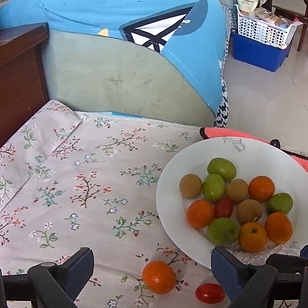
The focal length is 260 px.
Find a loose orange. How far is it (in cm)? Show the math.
Pixel: (159, 277)
Edges: (146, 265), (172, 289)
Size in pixels = √((172 - 146)² + (289 - 265)²) = 35 px
Real size ≈ 3.2 cm
Distance = focal length × real size / size in pixels = 260 × 3.2 / 35 = 23.8 cm
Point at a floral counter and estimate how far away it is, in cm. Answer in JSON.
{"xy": [69, 192], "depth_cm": 32.5}
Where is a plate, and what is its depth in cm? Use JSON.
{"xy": [305, 224], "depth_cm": 26.6}
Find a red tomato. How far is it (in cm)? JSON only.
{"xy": [209, 293], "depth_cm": 21.7}
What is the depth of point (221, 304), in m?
0.225
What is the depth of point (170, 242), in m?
0.273
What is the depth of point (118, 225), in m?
0.292
